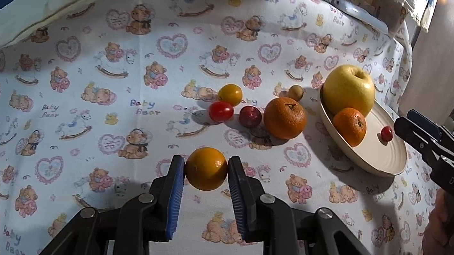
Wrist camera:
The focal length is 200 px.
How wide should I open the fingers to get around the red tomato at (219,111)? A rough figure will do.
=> Approx. 3 centimeters.
